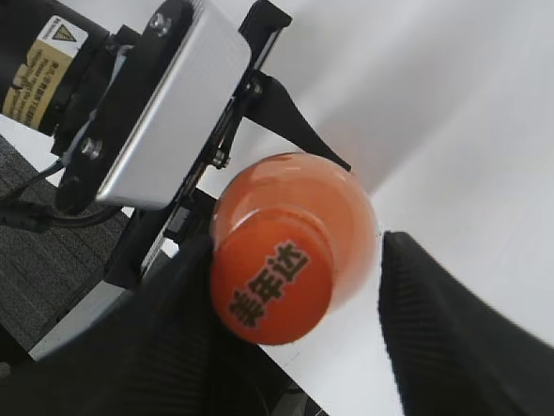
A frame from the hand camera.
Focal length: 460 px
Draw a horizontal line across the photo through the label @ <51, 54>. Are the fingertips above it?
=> No.
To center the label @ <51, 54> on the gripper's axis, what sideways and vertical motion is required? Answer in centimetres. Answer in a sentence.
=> The gripper should go 10 cm to the left and 4 cm up.
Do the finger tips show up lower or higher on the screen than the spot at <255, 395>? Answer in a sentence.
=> The finger tips are higher in the photo.
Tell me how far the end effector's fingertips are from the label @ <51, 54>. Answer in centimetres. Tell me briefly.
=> The label @ <51, 54> sits 14 cm from the gripper's fingertips.
